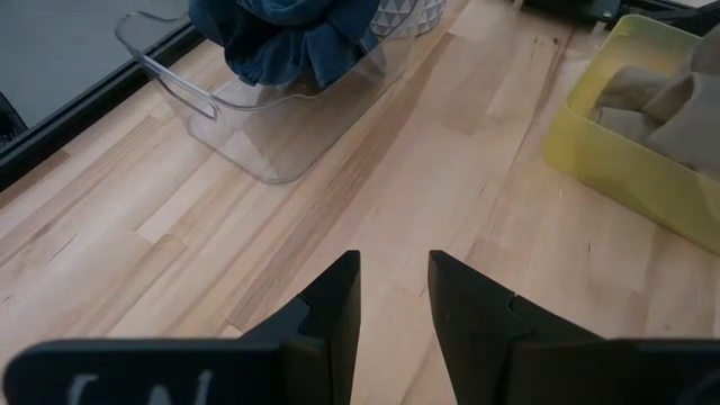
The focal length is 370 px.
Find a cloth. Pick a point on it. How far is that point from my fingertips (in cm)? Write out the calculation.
Where the fingertips would meet: pixel (396, 270), depth: about 11.0 cm
Cloth: pixel (284, 38), depth: about 30.0 cm
Ahead = object depth - fingertip depth = 30.0 - 11.0 = 19.0 cm
Right of the fingertips: about -7.5 cm
Down from the fingertips: about -15.8 cm
Distance = sqrt(ahead^2 + right^2 + down^2) = sqrt(19.0^2 + (-7.5)^2 + (-15.8)^2) = 25.8 cm
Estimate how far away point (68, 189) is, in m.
0.330
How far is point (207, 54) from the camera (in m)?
0.433
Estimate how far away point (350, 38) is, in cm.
26.8
